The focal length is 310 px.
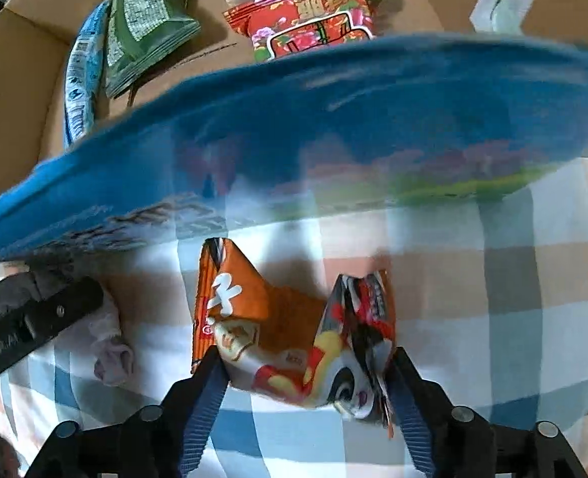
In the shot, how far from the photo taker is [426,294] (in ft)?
0.40

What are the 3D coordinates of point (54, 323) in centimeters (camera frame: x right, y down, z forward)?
(-13.6, 4.3, 13.1)

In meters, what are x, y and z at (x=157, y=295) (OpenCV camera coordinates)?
(-0.074, 0.029, 0.154)

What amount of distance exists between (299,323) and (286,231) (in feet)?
0.14

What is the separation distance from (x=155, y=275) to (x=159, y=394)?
0.07 meters

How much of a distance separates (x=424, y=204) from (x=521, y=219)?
48mm

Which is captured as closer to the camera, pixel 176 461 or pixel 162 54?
pixel 176 461

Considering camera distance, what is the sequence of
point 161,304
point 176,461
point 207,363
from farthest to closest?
point 161,304 > point 207,363 > point 176,461

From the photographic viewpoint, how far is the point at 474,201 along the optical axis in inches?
4.66

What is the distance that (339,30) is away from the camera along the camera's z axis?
107mm

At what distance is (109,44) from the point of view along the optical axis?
15.1cm

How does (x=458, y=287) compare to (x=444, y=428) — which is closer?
(x=444, y=428)

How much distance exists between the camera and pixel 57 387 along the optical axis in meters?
0.17

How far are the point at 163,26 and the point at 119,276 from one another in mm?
152

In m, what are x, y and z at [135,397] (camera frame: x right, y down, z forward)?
(-0.099, 0.094, 0.154)

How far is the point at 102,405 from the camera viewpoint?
6.35 inches

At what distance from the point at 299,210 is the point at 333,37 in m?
0.07

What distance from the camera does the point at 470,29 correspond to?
0.12 m

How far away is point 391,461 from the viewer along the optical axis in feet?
0.37

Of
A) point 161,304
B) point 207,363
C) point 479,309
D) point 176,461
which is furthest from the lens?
point 161,304

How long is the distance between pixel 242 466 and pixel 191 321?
0.08 meters

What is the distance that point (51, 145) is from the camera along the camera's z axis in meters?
0.19

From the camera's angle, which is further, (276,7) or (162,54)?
(162,54)
